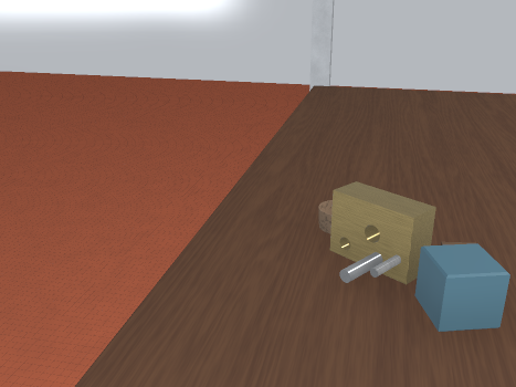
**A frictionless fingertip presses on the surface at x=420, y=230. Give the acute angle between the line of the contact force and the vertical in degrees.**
90

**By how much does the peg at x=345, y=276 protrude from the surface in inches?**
1.6

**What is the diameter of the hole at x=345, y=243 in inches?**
0.5

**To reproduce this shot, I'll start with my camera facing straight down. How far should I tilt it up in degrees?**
69

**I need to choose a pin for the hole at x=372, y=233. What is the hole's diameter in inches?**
0.6

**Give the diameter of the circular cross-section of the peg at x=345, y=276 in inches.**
0.4

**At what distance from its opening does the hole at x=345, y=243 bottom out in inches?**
0.4

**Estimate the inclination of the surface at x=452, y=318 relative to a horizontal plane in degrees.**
90

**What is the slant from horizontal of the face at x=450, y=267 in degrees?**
1

